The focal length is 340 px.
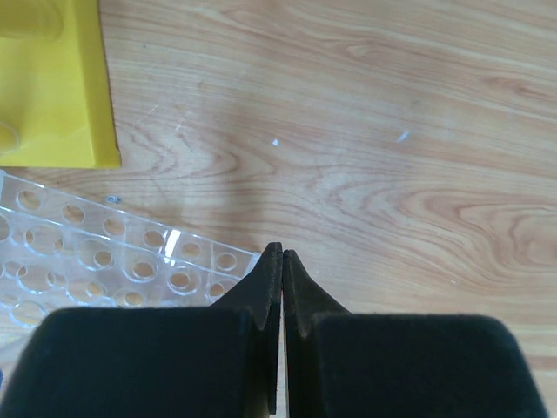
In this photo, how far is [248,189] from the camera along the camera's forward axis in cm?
17.1

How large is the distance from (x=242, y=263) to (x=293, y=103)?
8.8cm

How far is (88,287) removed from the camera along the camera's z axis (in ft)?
0.592

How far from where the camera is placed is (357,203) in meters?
0.181

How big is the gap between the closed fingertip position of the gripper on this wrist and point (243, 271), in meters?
0.047

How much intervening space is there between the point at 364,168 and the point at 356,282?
6.9 centimetres

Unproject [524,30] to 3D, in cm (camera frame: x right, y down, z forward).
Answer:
(11.3, -8.6, 15.9)

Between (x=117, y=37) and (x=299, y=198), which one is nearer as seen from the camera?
(x=117, y=37)

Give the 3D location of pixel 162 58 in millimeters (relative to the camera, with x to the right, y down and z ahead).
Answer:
(-52, -66, 144)

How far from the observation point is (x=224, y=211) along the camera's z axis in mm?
174

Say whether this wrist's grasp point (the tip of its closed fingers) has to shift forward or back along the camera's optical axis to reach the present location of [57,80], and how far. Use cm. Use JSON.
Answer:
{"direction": "back", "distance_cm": 2.1}

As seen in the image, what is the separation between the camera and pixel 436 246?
0.198 m

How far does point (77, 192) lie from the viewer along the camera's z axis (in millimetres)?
161

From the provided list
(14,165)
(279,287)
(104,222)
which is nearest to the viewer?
(279,287)

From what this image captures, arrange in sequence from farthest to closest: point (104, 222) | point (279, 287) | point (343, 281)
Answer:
1. point (343, 281)
2. point (104, 222)
3. point (279, 287)

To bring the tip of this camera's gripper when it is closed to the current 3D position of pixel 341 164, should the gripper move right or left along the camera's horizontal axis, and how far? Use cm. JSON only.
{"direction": "right", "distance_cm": 3.0}

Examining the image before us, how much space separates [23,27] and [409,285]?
8.42 inches

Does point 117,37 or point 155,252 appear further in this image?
point 155,252

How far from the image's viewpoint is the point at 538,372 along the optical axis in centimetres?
25.2

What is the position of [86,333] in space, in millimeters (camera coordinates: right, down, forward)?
(-19, 12, 32)

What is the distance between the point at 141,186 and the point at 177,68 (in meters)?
0.058

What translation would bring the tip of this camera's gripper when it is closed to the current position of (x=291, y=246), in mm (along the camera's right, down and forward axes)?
(5, 0, 37)

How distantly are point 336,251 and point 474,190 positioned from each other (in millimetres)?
84

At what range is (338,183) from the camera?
0.577 ft

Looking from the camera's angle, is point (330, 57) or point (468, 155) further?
point (468, 155)

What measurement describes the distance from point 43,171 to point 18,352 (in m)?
0.111

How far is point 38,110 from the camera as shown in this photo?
0.131 metres
